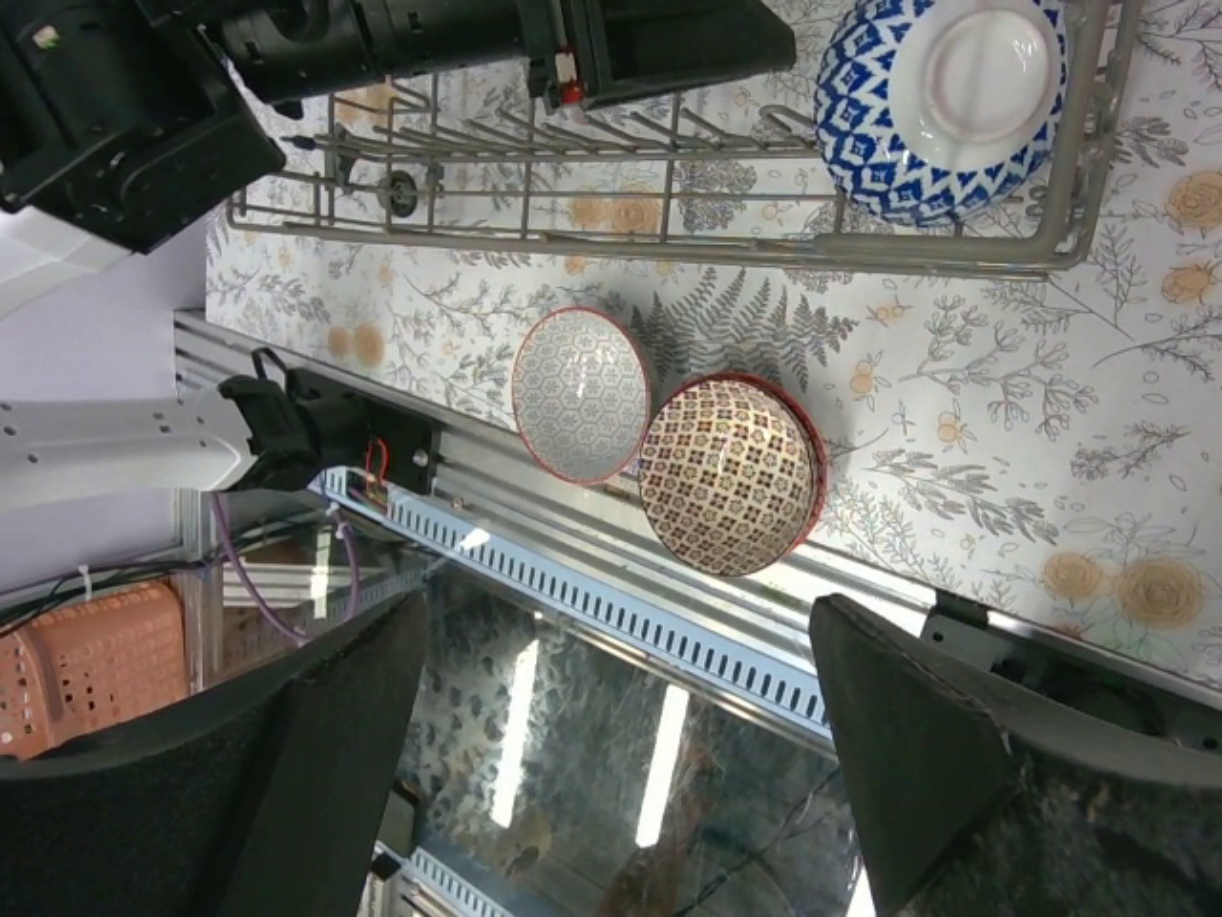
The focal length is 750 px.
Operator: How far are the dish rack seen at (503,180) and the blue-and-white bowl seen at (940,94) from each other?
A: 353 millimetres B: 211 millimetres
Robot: A
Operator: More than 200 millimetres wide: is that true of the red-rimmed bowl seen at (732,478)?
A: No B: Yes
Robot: A
